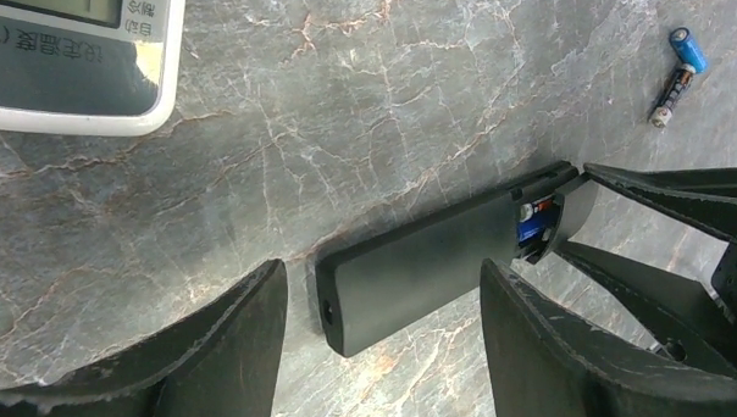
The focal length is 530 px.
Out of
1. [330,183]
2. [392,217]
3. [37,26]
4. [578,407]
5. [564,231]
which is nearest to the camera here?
[578,407]

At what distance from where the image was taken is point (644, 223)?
350 millimetres

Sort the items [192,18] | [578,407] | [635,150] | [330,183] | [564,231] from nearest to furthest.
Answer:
[578,407] < [192,18] < [330,183] < [564,231] < [635,150]

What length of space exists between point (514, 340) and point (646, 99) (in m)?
0.25

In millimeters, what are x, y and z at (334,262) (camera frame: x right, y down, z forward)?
(-11, 18, 177)

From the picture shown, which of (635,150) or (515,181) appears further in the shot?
(635,150)

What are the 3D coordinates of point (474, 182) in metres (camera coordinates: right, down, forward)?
(0.045, -0.011, 0.223)

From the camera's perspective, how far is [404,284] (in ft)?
0.64

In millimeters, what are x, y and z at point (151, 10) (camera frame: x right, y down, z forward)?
(-46, -42, 114)

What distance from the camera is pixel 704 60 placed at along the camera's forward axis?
0.31 m

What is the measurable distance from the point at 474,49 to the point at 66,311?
0.16 metres

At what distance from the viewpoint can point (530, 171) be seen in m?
0.25

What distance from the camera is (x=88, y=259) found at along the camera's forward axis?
0.449ft

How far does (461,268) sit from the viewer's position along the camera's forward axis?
21.3 cm

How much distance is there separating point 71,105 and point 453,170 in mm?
141

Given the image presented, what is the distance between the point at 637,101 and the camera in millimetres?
293

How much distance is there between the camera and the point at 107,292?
0.14 metres

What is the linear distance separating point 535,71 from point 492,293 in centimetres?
13.4

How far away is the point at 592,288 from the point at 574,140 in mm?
113

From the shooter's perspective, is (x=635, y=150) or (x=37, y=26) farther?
(x=635, y=150)

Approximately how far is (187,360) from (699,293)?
0.25 meters

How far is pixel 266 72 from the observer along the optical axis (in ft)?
0.50

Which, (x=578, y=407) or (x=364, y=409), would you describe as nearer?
(x=578, y=407)
